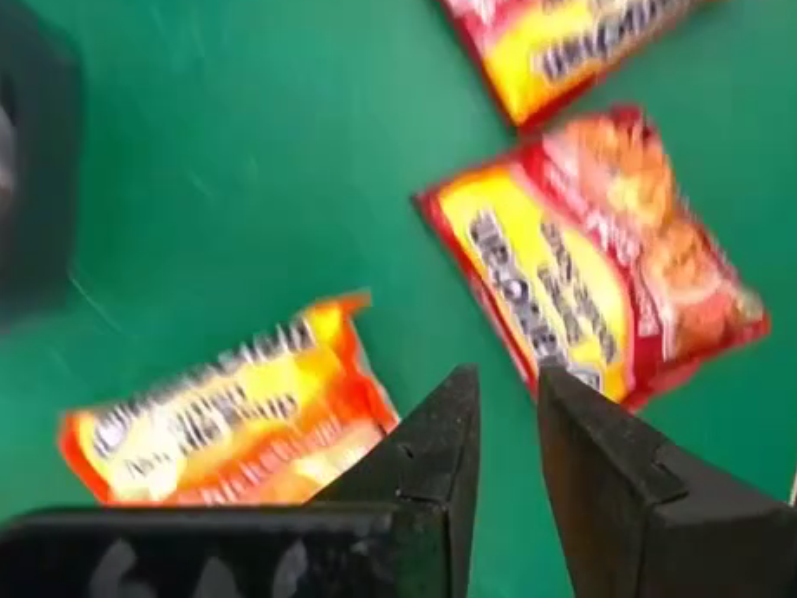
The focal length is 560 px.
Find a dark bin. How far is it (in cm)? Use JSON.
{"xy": [35, 165], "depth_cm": 19.4}
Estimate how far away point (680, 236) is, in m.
0.24
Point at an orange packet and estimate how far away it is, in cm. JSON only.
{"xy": [229, 427], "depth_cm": 20.6}
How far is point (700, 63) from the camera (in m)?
0.27
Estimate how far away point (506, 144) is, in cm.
26.0
